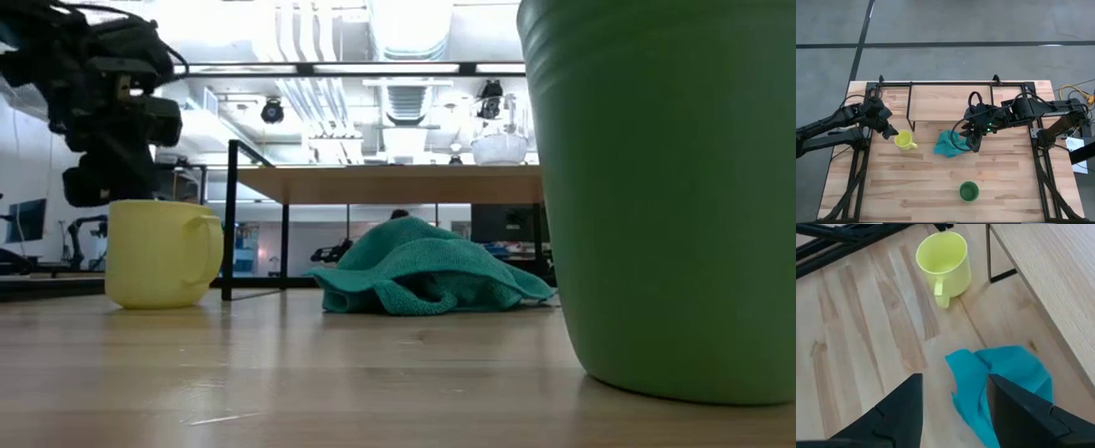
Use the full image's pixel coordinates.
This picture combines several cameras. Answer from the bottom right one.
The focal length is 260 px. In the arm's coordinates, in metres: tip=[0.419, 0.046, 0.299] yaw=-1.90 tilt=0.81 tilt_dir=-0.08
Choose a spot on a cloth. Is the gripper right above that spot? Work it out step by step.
Cloth: pixel (1015, 367)
Going straight down, the gripper lands at: (996, 434)
Error right in the picture ≈ 0.037 m
Error up in the picture ≈ 0.083 m
Picture right, in the arm's axes = (cos(yaw), sin(yaw)) = (cos(-1.90), sin(-1.90)) = (-0.323, -0.946)
Picture up, in the arm's axes = (-sin(yaw), cos(yaw)) = (0.946, -0.323)
Move = error right × picture right + error up × picture up = 0.037 × (-0.323, -0.946) + 0.083 × (0.946, -0.323) = (0.067, -0.062) m
New position = tip + move = (0.419, 0.046) + (0.067, -0.062) = (0.486, -0.016) m
Length of the move = √(0.067² + (-0.062)²) = 0.091 m
Lined up (within 0.02 m)? 0.091 ≥ 0.02, so no
